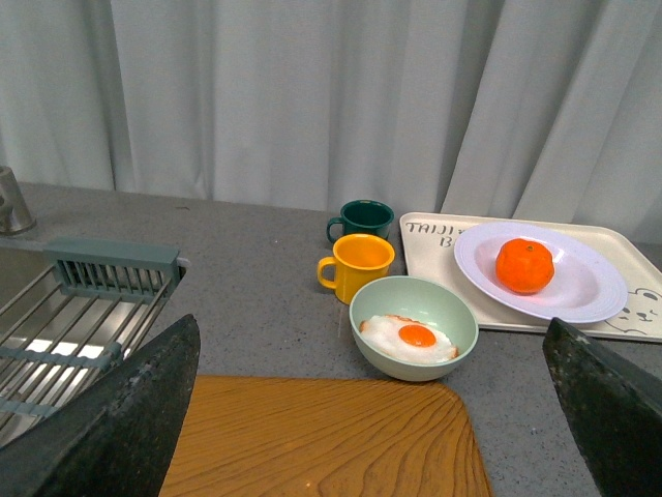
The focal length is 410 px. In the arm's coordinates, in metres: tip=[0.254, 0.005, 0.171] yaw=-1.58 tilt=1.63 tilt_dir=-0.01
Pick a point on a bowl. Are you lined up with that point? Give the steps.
Bowl: at (419, 299)
Going straight down, the gripper lands: below the picture
Error right in the picture ≈ 0.099 m
Error up in the picture ≈ 0.324 m
Picture right, in the arm's axes = (cos(yaw), sin(yaw)) = (cos(-1.58), sin(-1.58)) = (-0.009, -1.000)
Picture up, in the arm's axes = (-sin(yaw), cos(yaw)) = (1.000, -0.009)
Move = error right · picture right + error up · picture up = 0.099 · (-0.009, -1.000) + 0.324 · (1.000, -0.009) = (0.323, -0.102) m
Goal = tip + move = (0.254, 0.005) + (0.323, -0.102) = (0.577, -0.097) m
Distance to move = √(0.323² + (-0.102)²) = 0.339 m
Lined up (within 0.02 m)? 0.339 ≥ 0.02, so no
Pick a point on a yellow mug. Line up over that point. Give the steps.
Yellow mug: at (362, 259)
Going straight down, the gripper lands: below the picture
Error right in the picture ≈ 0.036 m
Error up in the picture ≈ 0.389 m
Picture right, in the arm's axes = (cos(yaw), sin(yaw)) = (cos(-1.58), sin(-1.58)) = (-0.009, -1.000)
Picture up, in the arm's axes = (-sin(yaw), cos(yaw)) = (1.000, -0.009)
Move = error right · picture right + error up · picture up = 0.036 · (-0.009, -1.000) + 0.389 · (1.000, -0.009) = (0.389, -0.040) m
Goal = tip + move = (0.254, 0.005) + (0.389, -0.040) = (0.643, -0.035) m
Distance to move = √(0.389² + (-0.040)²) = 0.391 m
Lined up before the move (within 0.02 m)? 0.391 ≥ 0.02, so no
